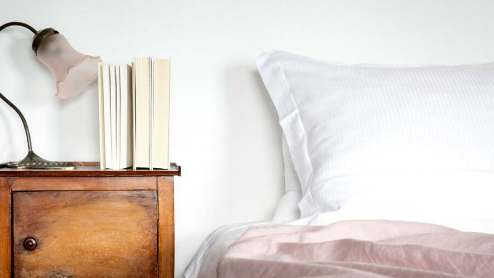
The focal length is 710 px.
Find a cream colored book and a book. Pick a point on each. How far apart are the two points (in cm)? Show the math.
Cream colored book: pixel (161, 112), depth ≈ 136.7 cm
Book: pixel (134, 113), depth ≈ 134.6 cm
Difference in the image plane ≈ 4.9 cm
Depth difference = 136.7 - 134.6 = 2.1 cm
Straight-line distance = √(difference in the image plane² + depth difference²) = √(4.9² + 2.1²) = 5.3 cm
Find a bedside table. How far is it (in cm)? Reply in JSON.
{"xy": [83, 251], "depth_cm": 129.2}
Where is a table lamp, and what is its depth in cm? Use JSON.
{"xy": [58, 64], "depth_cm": 142.4}
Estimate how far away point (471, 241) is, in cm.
103.4
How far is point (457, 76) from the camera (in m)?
1.395
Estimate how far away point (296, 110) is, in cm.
145.2
